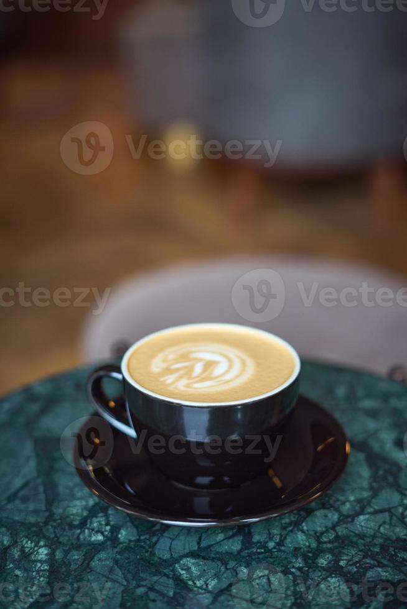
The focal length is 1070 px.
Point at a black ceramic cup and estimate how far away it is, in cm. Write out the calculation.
Location: (200, 426)
Endpoints: (99, 411), (280, 439)
Size in pixels = √((280 − 99)² + (439 − 411)²) = 183 px
True size ≈ 10.0 cm
Distance from the camera = focal length × true size / size in pixels = 1070 × 10.0 / 183 = 58.5 cm
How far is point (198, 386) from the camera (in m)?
0.591
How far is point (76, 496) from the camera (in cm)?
62.1
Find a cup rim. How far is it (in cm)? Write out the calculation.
Location: (210, 404)
Endpoints: (121, 366), (300, 365)
Size in pixels = √((300 − 121)² + (366 − 365)²) = 179 px
True size ≈ 9.9 cm
Distance from the camera = focal length × true size / size in pixels = 1070 × 9.9 / 179 = 59.2 cm
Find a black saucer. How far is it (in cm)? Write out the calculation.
Location: (224, 506)
Endpoints: (96, 493), (346, 460)
Size in pixels = √((346 − 96)² + (493 − 460)²) = 252 px
True size ≈ 14.2 cm
Distance from the camera = focal length × true size / size in pixels = 1070 × 14.2 / 252 = 60.3 cm
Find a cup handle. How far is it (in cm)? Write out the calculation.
Location: (104, 400)
Endpoints: (96, 370), (130, 437)
Size in pixels = √((130 − 96)² + (437 − 370)²) = 75 px
True size ≈ 4.4 cm
Distance from the camera = focal length × true size / size in pixels = 1070 × 4.4 / 75 = 62.8 cm
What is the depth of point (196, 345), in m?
0.637
